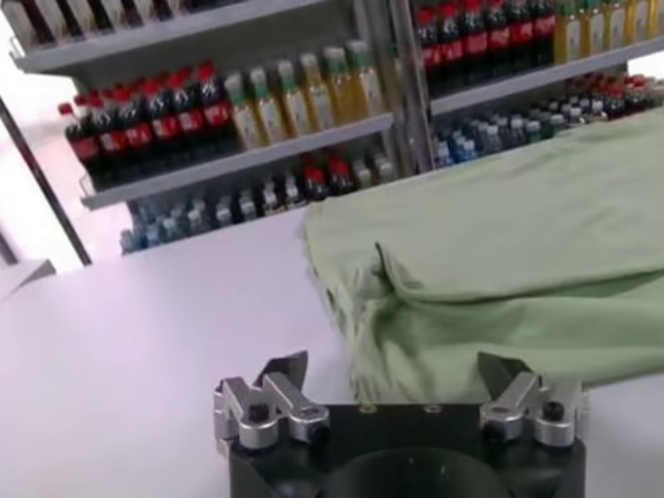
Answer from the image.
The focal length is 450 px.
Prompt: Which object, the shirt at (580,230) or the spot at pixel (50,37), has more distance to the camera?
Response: The spot at pixel (50,37) sits farther back.

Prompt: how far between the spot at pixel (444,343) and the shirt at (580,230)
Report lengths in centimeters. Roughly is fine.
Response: My estimate is 15 centimeters.

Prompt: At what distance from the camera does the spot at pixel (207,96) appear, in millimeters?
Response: 1238 millimeters.

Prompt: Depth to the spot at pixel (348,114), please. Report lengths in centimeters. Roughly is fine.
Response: That's 129 centimeters.

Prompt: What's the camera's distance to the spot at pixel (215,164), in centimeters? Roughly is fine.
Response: 127 centimeters or so.

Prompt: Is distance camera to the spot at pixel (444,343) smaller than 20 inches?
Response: Yes

